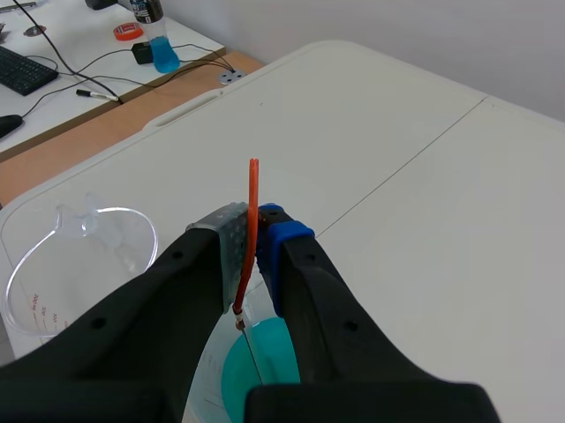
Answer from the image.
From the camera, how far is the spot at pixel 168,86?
around 90.6 cm
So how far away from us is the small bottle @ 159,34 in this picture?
around 88.3 cm
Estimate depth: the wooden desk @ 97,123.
around 82.6 cm
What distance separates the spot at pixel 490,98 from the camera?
around 42.5 cm
